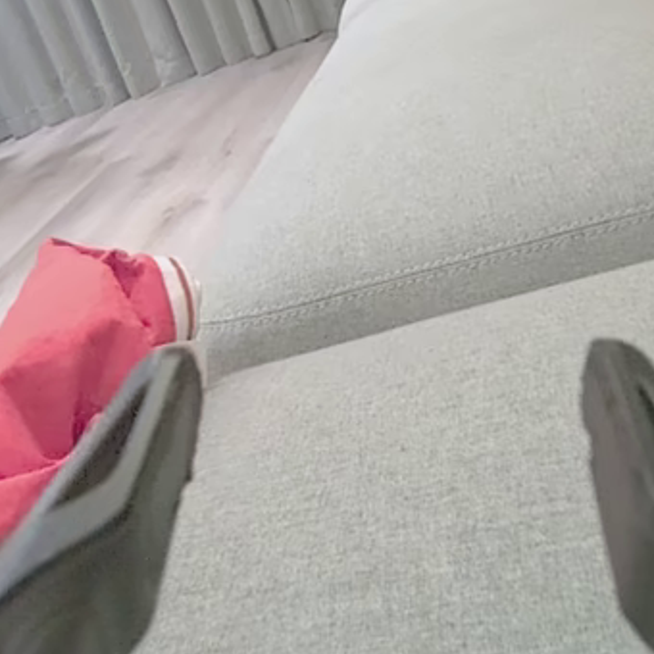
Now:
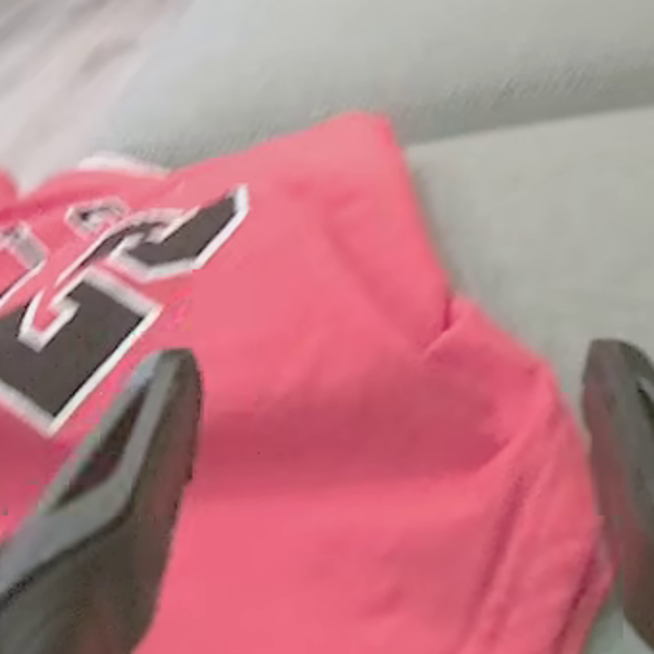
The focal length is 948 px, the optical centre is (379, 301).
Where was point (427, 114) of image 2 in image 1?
[501, 260]
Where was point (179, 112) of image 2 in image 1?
[253, 282]
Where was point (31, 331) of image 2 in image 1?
hidden
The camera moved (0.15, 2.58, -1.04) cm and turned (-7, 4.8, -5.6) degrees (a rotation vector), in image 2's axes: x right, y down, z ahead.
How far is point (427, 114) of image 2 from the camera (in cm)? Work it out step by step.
In image 1: (501, 260)
Lens distortion: small
With the camera's turn undone = (501, 260) rotated by (7, -4.8, 5.6) degrees = (431, 152)
Parallax in y = 152 − 114 = 38 px
Pixels from centre = 152 − 301 = -149 px
Depth = (focal length × move down − pixels from centre × move ahead) / parallax = (948 × 2.58 − (-149) × (-1.04)) / 38 = (2445.84 − 154.96) / 38 = 2290.88 / 38 = 60.3 cm
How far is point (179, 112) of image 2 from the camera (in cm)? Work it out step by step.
In image 1: (253, 282)
Lens distortion: small
With the camera's turn undone = (253, 282) rotated by (7, -4.8, 5.6) degrees = (178, 148)
Parallax in y = 148 − 112 = 36 px
Pixels from centre = 148 − 301 = -153 px
Depth = (focal length × move down − pixels from centre × move ahead) / parallax = (948 × 2.58 − (-153) × (-1.04)) / 36 = (2445.84 − 159.12) / 36 = 2286.72 / 36 = 63.5 cm
